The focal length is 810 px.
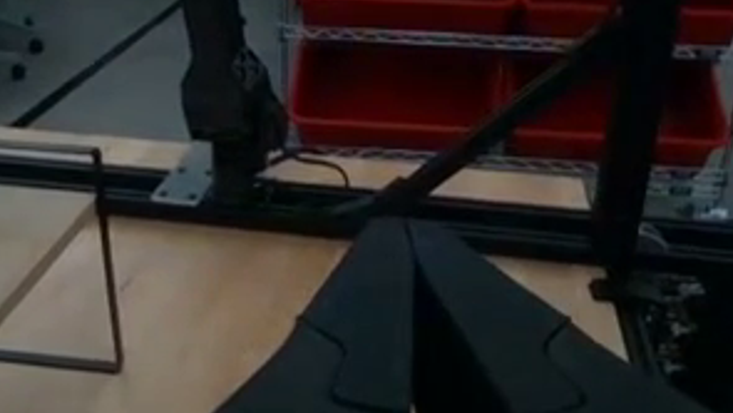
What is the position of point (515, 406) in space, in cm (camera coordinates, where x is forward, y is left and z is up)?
(6.4, -1.1, -1.5)

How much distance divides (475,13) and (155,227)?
1.255 metres

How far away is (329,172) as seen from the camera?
88.4cm

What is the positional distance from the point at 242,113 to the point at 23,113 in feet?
8.360

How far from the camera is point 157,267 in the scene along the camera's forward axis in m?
0.742

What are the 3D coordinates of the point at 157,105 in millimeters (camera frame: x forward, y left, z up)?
(3073, 812, 390)

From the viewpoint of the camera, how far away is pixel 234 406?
0.204 feet

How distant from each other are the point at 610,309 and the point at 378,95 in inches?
52.78

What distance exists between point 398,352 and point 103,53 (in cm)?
378.0

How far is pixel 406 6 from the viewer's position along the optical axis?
186.2 centimetres

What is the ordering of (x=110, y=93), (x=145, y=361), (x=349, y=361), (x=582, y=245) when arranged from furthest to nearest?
(x=110, y=93), (x=582, y=245), (x=145, y=361), (x=349, y=361)

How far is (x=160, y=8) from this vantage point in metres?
4.234

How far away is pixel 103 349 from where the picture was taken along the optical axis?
25.01 inches

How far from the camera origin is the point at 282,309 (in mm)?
694

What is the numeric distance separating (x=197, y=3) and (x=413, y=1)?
128.2 centimetres

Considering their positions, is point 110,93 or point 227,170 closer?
point 227,170

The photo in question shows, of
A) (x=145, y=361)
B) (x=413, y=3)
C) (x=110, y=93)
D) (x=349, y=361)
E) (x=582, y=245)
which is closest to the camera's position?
(x=349, y=361)

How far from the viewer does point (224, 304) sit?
69.7 centimetres

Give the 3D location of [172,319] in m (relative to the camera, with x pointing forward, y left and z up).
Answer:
(0.676, 0.162, -0.093)

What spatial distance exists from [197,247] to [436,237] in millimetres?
697

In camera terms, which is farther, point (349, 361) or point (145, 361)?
point (145, 361)

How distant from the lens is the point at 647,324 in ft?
2.315

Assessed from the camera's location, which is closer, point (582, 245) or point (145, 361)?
point (145, 361)
